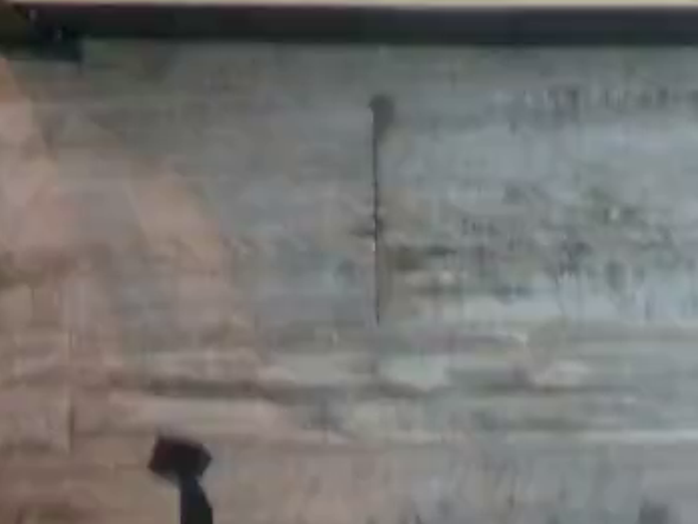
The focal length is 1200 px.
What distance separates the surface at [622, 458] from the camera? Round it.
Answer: 66 cm from the camera.
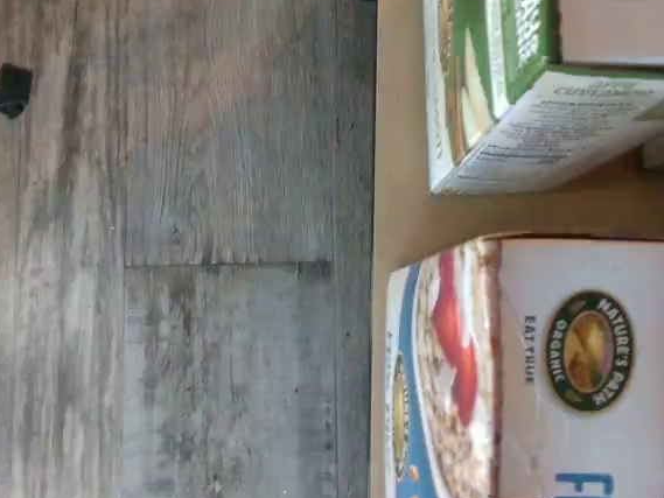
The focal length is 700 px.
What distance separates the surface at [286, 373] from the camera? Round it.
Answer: 44 cm from the camera.
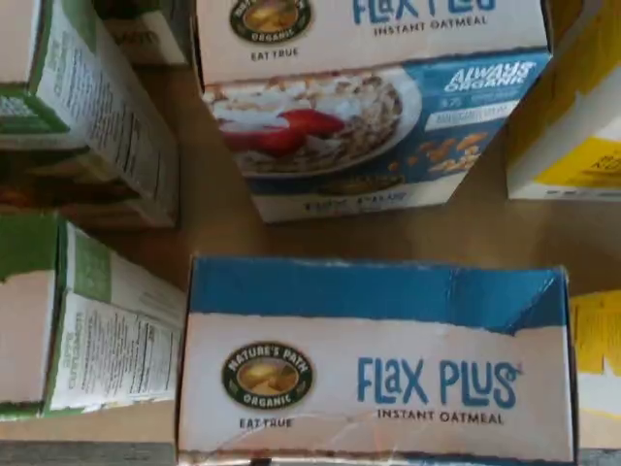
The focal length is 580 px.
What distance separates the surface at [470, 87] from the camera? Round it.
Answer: 22 cm from the camera.
